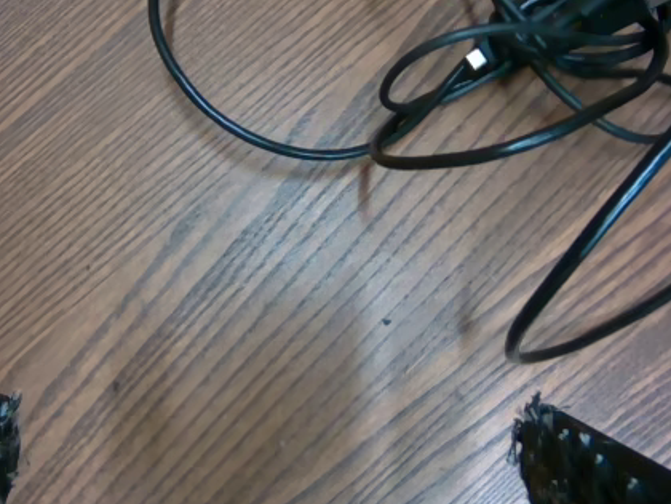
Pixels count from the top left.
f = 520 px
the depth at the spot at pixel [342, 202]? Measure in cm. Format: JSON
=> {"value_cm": 24.1}
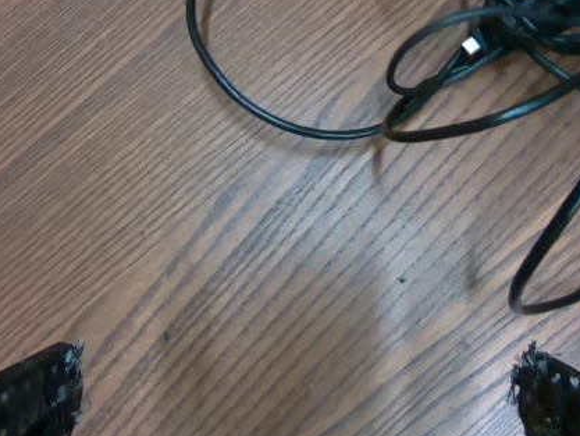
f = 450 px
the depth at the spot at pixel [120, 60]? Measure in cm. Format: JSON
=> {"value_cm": 25.9}
